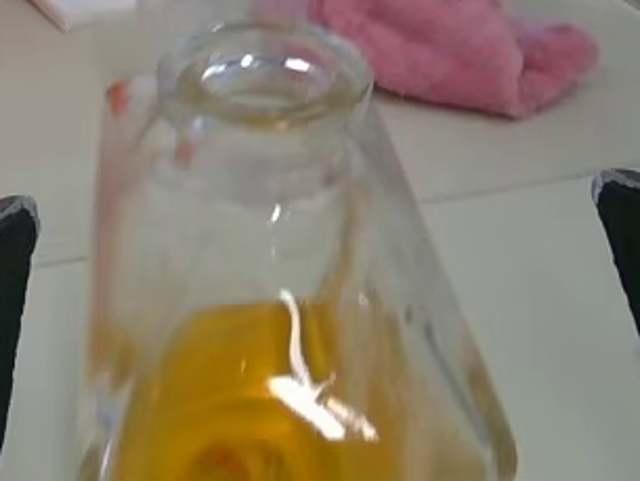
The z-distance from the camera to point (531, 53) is 14.1 inches.
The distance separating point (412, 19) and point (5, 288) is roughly 11.7 inches.
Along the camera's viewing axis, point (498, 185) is 12.7 inches out.
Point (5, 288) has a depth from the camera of 3.4 inches.
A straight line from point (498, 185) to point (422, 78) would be 2.4 inches long.
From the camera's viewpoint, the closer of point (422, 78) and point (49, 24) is point (422, 78).
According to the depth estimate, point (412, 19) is 14.0 inches from the camera.
